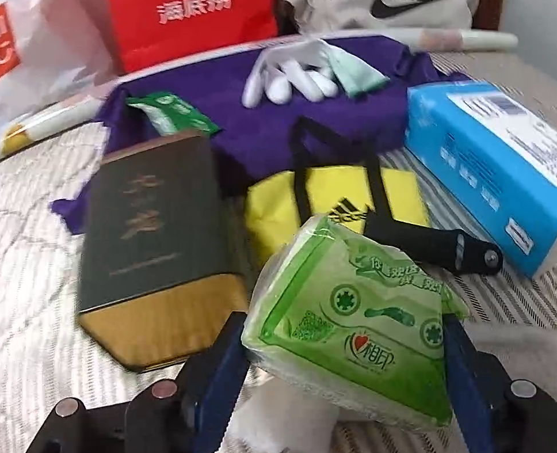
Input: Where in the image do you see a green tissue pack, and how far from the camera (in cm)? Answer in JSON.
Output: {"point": [357, 324], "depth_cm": 10}
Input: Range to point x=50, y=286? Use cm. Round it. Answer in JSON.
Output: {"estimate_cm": 22}
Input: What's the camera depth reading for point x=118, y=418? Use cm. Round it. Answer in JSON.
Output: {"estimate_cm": 7}
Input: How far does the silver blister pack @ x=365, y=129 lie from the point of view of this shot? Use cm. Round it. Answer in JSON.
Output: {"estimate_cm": null}
